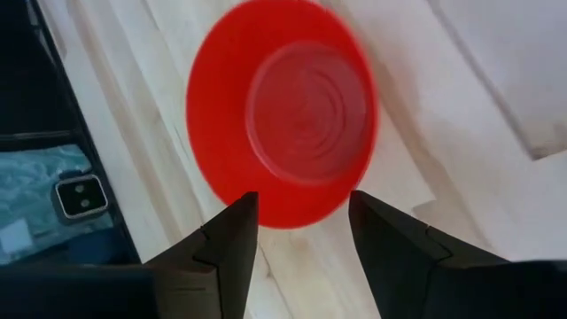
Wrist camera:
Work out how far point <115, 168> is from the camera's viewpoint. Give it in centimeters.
33.7 cm.
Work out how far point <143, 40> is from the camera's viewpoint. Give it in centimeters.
27.2 cm.
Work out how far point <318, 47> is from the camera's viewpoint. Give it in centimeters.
17.2 cm.
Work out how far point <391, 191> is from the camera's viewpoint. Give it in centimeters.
16.4 cm.
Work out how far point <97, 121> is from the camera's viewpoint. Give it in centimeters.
34.6 cm.
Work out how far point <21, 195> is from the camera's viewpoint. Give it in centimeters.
171.6 cm.
